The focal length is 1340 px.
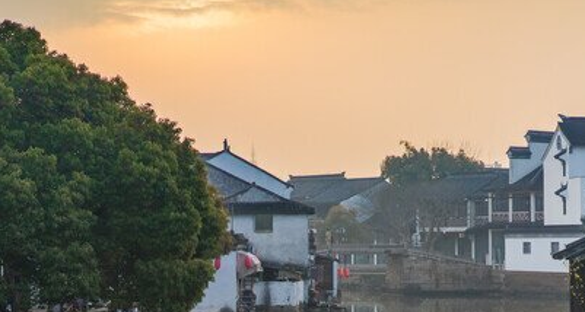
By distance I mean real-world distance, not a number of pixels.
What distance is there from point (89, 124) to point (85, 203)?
8.42ft

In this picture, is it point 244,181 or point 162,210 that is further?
point 244,181

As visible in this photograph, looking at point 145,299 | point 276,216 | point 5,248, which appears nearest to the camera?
point 5,248

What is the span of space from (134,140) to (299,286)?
18542 mm

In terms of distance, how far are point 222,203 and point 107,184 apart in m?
17.4

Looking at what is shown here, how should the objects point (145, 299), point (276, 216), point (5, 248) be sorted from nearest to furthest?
point (5, 248) → point (145, 299) → point (276, 216)

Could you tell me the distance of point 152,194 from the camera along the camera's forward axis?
44.4 meters

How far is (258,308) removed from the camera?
60078mm

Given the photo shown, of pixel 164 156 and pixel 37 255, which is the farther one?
pixel 164 156

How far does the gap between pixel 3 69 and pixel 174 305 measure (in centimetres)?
989

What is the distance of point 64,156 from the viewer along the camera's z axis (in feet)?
136

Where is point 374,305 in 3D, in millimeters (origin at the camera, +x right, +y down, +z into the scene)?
(4844, 8867, 79302)

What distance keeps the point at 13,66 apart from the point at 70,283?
7339 mm

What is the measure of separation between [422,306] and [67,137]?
40219mm

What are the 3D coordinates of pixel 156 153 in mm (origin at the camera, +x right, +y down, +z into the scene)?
(-4563, -72, 45298)

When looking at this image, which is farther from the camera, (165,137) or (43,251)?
(165,137)

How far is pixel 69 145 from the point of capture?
4165 centimetres

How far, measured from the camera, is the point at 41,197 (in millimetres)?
38962

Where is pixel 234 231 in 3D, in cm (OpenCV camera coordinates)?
(-287, 370, 6603)

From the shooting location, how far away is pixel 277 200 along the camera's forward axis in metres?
66.7

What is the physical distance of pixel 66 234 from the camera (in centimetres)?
3953

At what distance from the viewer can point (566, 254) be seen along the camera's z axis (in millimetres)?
53575

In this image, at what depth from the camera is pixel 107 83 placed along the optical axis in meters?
45.8
